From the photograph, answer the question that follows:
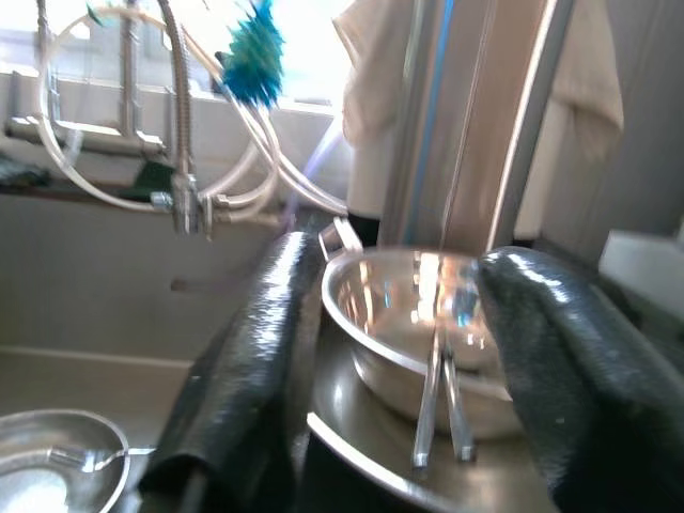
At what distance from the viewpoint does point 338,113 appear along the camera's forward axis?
1.709 ft

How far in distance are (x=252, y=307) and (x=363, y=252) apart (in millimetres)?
198

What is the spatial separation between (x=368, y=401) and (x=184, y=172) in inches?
11.31

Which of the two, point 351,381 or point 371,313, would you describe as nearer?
point 351,381

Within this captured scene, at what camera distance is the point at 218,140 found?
53.5cm

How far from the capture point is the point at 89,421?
0.437 m

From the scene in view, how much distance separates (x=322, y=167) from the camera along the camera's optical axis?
0.523 meters

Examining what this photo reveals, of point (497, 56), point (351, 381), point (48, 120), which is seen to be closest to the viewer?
point (351, 381)

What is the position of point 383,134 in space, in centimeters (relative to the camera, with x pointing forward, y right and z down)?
(41.8, 4.1, -11.0)

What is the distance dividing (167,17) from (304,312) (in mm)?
411

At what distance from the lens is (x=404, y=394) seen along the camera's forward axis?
186mm

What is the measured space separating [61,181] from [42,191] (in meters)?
0.028

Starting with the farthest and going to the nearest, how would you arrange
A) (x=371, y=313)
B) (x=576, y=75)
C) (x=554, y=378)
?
(x=576, y=75) → (x=371, y=313) → (x=554, y=378)

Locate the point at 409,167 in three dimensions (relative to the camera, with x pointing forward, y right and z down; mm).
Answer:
(335, 53, -62)

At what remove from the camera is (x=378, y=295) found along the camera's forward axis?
25.3 cm

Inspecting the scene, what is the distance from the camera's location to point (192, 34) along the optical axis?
39.9 cm

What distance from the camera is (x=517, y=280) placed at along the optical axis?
0.257 ft

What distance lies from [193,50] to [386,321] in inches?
12.93

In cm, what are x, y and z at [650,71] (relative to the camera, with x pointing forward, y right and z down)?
(52.8, 38.4, -21.7)

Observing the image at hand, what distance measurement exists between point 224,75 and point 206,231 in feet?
0.476

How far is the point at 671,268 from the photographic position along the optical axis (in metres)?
0.429

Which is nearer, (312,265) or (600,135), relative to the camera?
(312,265)
